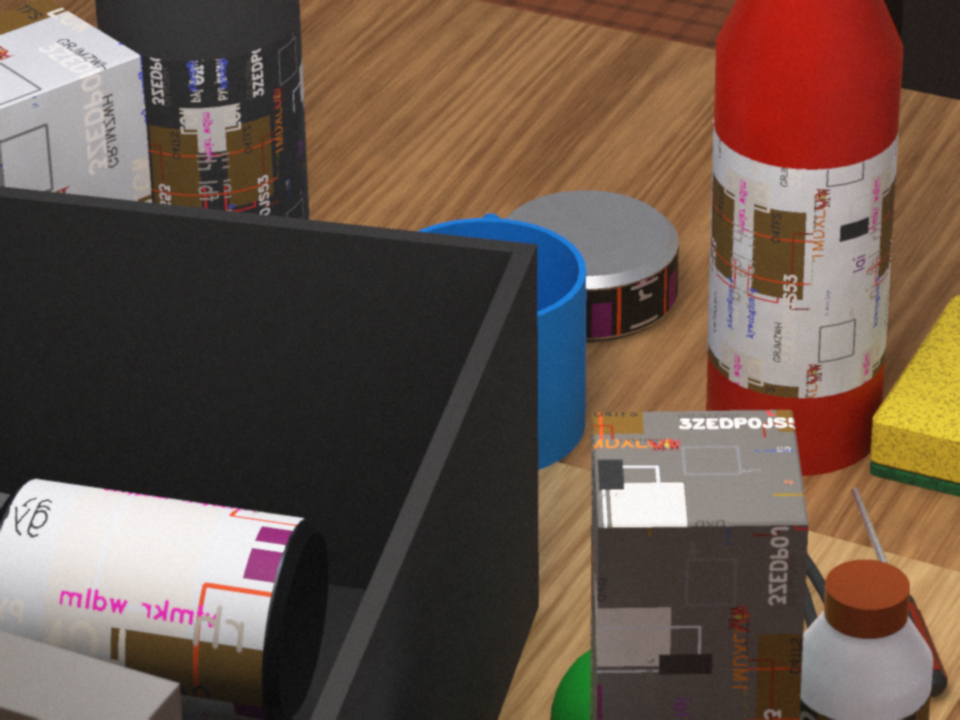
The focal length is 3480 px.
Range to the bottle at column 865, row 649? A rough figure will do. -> It's about 1.2 m away.
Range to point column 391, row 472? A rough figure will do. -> It's about 1.4 m away.
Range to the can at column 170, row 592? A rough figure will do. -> It's about 1.2 m away.
